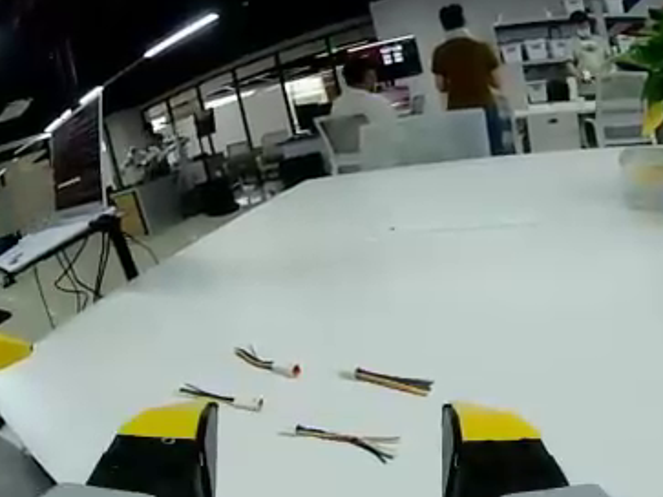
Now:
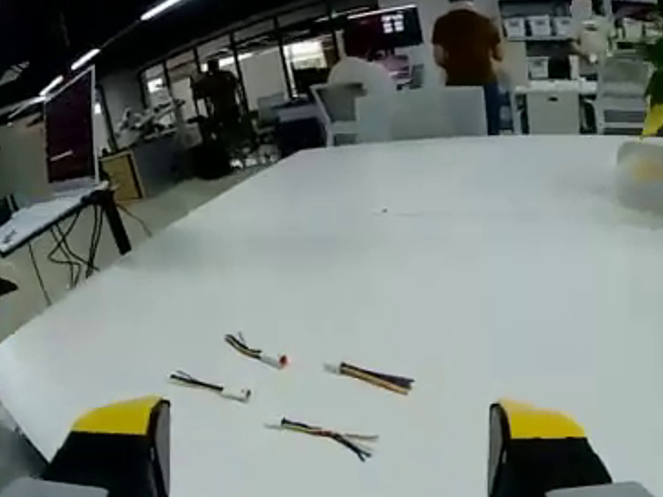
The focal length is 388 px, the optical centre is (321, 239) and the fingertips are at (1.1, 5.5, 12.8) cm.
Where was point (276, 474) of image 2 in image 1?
[292, 480]
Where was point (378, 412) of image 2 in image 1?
[397, 414]
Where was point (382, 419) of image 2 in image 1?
[401, 421]
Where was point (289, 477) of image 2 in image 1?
[306, 483]
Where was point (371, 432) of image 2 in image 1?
[391, 434]
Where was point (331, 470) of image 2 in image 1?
[349, 474]
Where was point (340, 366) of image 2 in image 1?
[355, 372]
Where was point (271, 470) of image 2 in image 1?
[287, 477]
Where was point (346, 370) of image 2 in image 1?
[361, 375]
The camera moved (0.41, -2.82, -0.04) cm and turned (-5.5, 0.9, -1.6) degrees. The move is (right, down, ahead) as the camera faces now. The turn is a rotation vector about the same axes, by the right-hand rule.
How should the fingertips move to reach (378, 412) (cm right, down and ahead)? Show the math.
Match in image 1: (397, 414)
Lens distortion: large, but it has little effect on this depth
Without the rotation = (397, 414) rotated by (5.5, -0.9, 1.6) degrees = (384, 372)
Disparity in y = 372 - 412 = -40 px
Pixels from centre = 372 - 239 = 133 px
Depth = (focal length × move down - pixels from centre × move ahead) / disparity = (388 × (-2.82) - 133 × (-0.04)) / (-40) = (-1094.16 - (-5.32)) / (-40) = -1088.84 / (-40) = 27.2 cm
Right of the camera ≈ 4.4 cm
Down from the camera ≈ 13.2 cm
From the fingertips = (right, down, depth) - fingertips = (4.4, 13.2, 27.2) - (1.1, 5.5, 12.8) = (3.3, 7.7, 14.4) cm
Between the fingers? no
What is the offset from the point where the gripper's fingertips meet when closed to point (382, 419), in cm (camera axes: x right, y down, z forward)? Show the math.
Match in image 1: (401, 421)
Lens distortion: large, but it has little effect on this depth
Without the rotation = (401, 421) rotated by (5.5, -0.9, 1.6) degrees = (387, 379)
Disparity in y = 379 - 419 = -40 px
Pixels from centre = 379 - 239 = 140 px
Depth = (focal length × move down - pixels from centre × move ahead) / disparity = (388 × (-2.82) - 140 × (-0.04)) / (-40) = (-1094.16 - (-5.6)) / (-40) = -1088.56 / (-40) = 27.2 cm
Right of the camera ≈ 4.7 cm
Down from the camera ≈ 13.8 cm
From the fingertips = (right, down, depth) - fingertips = (4.7, 13.8, 27.2) - (1.1, 5.5, 12.8) = (3.6, 8.3, 14.4) cm
Between the fingers? no
